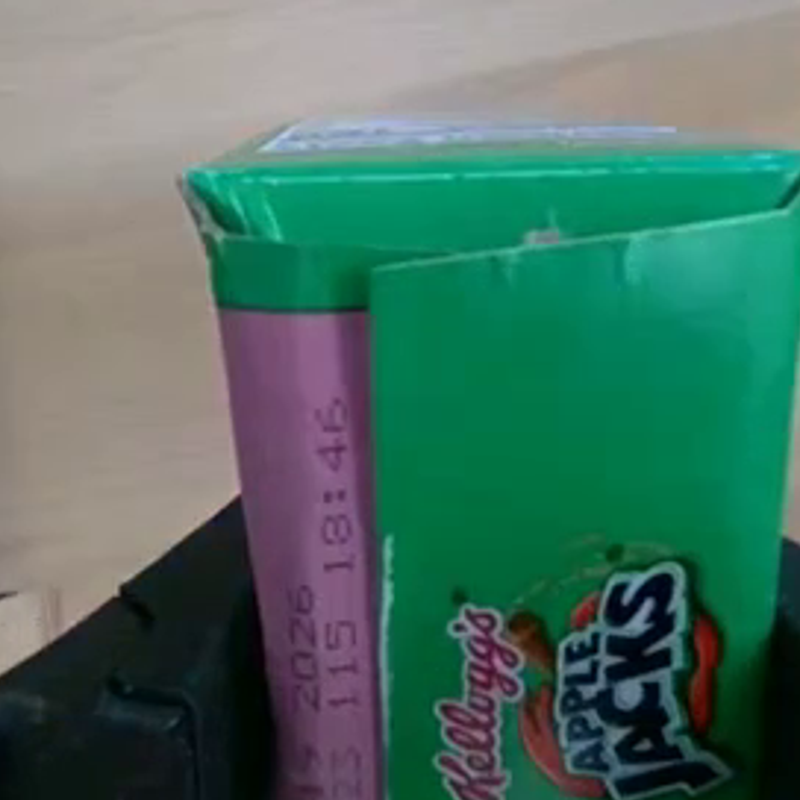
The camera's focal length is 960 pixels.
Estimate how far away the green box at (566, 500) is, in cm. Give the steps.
Real size ~ 3.8 cm
Edge pixels: (245, 500), (783, 500)
Size in pixels = 783 - 245 = 538 px
Depth = focal length * real size / size in pixels = 960 * 3.8 / 538 = 6.8 cm
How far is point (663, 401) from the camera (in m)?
0.06
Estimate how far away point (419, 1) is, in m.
0.23
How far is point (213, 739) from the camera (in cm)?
6.1
